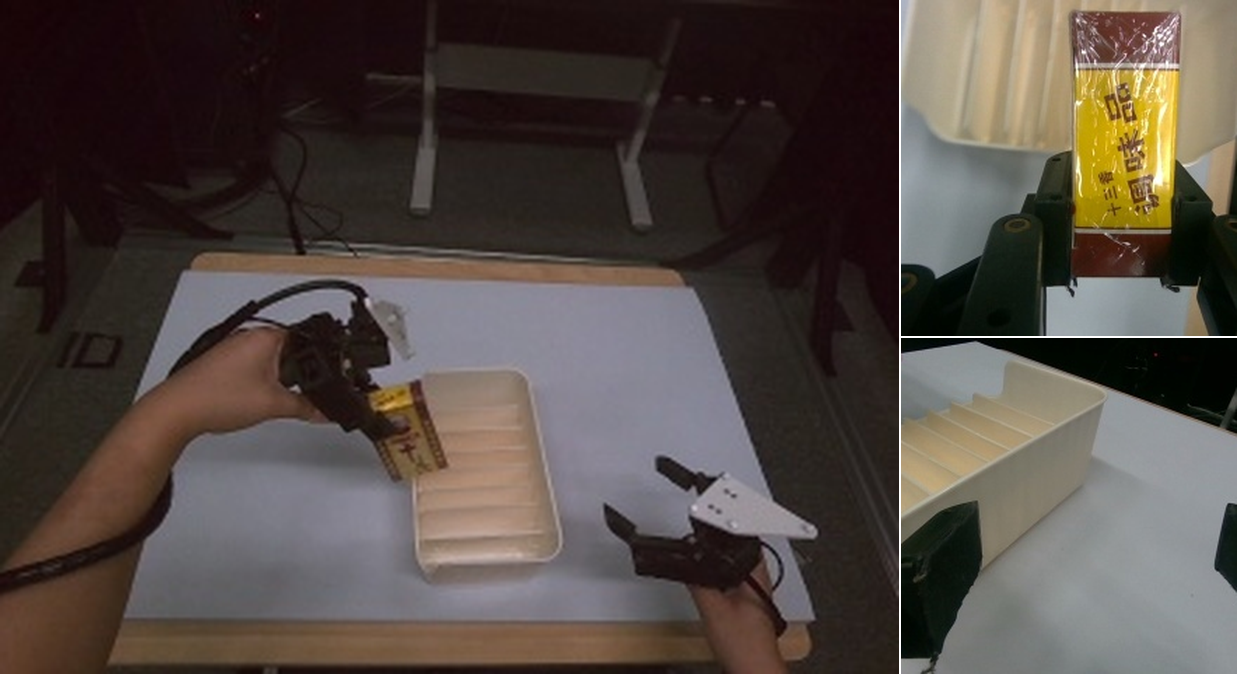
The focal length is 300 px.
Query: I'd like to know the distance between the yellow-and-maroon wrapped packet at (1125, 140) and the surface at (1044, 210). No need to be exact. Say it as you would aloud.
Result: Twenty-seven millimetres
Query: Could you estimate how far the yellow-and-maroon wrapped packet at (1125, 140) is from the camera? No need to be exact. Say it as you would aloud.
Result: Seventy-seven millimetres
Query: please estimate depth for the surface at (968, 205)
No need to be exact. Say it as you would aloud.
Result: Two hundred eighty-four millimetres
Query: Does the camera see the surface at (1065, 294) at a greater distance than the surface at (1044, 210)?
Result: Yes
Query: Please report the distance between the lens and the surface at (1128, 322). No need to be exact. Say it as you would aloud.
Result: Two hundred seventy-eight millimetres
